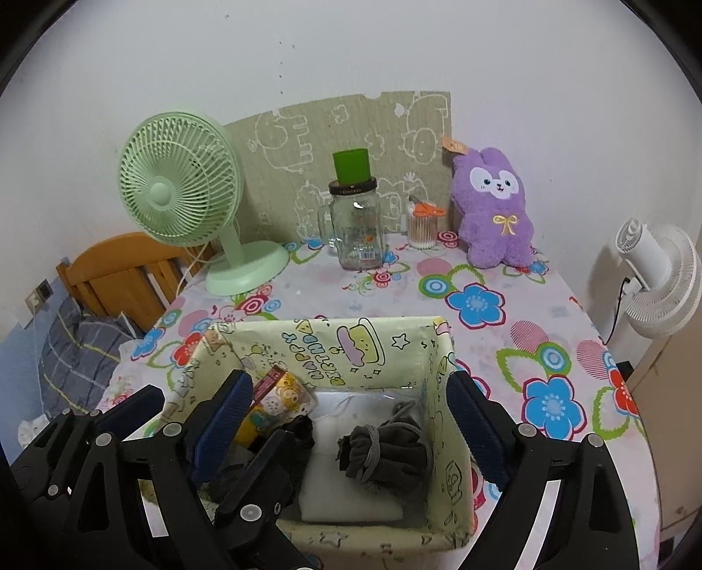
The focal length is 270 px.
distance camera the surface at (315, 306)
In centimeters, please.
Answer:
37.4 cm.
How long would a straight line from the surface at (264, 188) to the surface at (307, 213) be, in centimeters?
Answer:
10.5 cm.
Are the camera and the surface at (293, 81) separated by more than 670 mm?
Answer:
No.
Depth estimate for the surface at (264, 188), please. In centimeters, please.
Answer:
49.7 cm.
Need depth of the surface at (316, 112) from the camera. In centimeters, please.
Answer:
39.6 cm.
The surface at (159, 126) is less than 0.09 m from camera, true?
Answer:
No.
